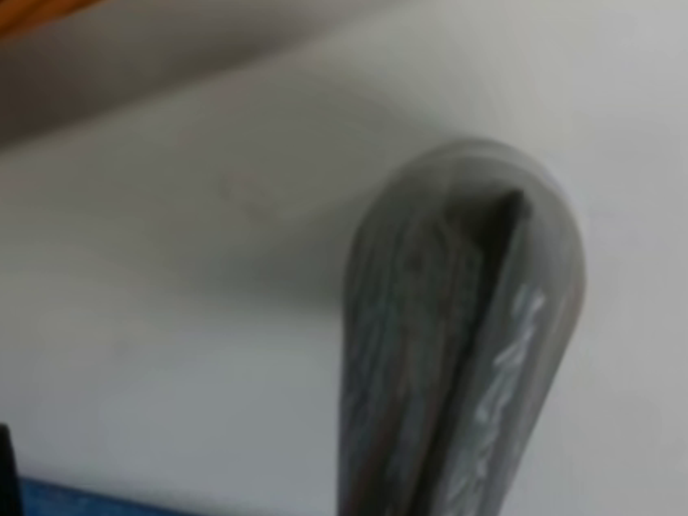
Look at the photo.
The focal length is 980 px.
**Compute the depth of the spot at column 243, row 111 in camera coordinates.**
0.232 m from the camera.

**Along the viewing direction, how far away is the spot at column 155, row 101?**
Roughly 0.235 m from the viewpoint.

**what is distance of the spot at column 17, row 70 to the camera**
About 0.240 m.

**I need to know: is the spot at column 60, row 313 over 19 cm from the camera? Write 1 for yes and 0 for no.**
1

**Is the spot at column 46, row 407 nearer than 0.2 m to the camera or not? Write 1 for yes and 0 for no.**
0

